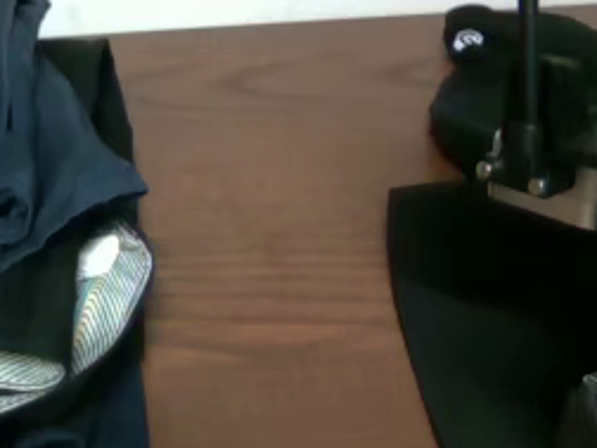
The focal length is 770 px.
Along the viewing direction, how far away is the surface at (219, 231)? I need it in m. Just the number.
0.389
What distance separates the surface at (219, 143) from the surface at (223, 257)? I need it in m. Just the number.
0.104
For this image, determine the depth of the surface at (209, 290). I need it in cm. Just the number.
35.6
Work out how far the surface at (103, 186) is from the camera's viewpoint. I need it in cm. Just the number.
29.7
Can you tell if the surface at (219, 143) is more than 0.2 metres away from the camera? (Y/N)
Y.
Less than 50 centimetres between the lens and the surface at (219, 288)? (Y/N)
Y.
